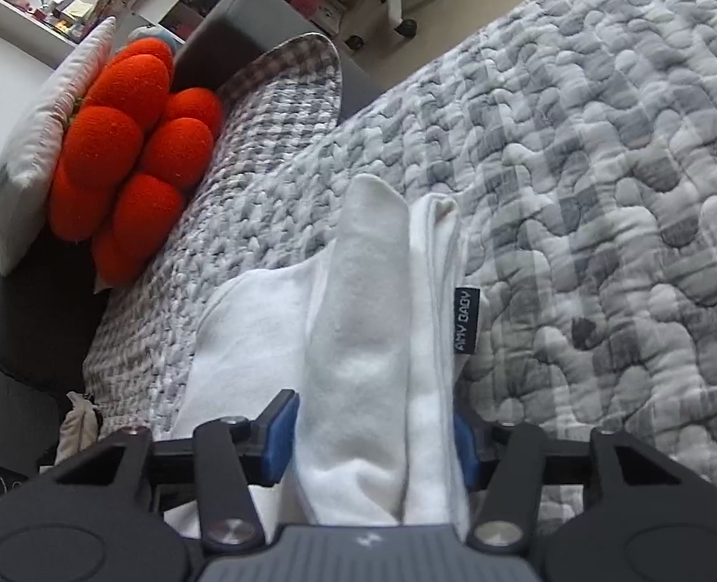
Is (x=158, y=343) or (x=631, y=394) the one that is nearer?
(x=631, y=394)

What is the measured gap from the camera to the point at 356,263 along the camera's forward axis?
0.138m

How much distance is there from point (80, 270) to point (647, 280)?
957 mm

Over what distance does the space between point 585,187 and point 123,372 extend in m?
0.604

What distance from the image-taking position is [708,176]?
12.7cm

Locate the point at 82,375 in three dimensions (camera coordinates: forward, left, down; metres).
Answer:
(0.719, 0.508, 0.154)

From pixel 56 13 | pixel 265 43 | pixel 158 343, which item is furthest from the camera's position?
pixel 56 13

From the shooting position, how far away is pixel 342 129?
13.86 inches

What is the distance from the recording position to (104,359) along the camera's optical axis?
25.67 inches

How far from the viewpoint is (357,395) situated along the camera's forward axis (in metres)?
0.118

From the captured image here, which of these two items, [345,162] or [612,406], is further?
[345,162]

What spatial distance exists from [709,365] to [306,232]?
26.8 cm

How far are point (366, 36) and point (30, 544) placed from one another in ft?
5.787

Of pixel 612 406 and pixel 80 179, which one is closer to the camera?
pixel 612 406

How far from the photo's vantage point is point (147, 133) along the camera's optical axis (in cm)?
62.4

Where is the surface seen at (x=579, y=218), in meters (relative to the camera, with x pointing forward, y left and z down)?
(0.164, -0.087, -0.029)

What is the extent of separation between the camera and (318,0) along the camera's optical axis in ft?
5.613

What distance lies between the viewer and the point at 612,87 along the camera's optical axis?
0.174m

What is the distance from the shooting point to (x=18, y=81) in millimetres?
1034

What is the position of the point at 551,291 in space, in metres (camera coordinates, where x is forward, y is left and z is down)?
(0.159, -0.072, 0.000)

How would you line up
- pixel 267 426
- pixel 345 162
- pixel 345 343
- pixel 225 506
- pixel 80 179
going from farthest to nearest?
pixel 80 179 → pixel 345 162 → pixel 345 343 → pixel 267 426 → pixel 225 506

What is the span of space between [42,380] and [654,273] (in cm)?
98.2

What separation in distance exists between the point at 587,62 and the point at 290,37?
2.214 feet
